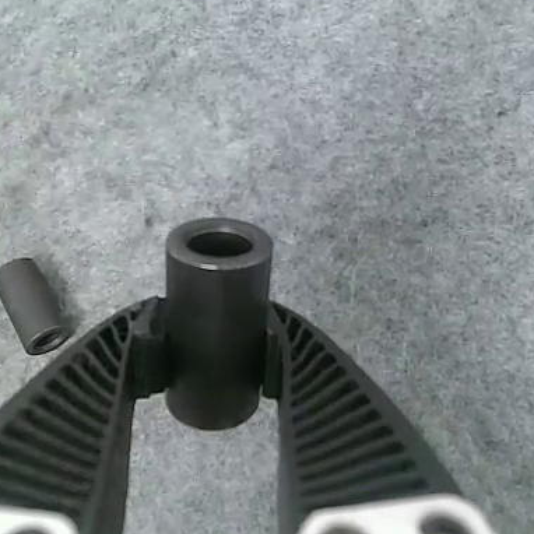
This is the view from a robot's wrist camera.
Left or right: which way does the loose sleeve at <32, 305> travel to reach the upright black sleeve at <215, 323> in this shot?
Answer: right
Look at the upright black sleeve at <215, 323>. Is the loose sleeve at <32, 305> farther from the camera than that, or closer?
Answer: farther
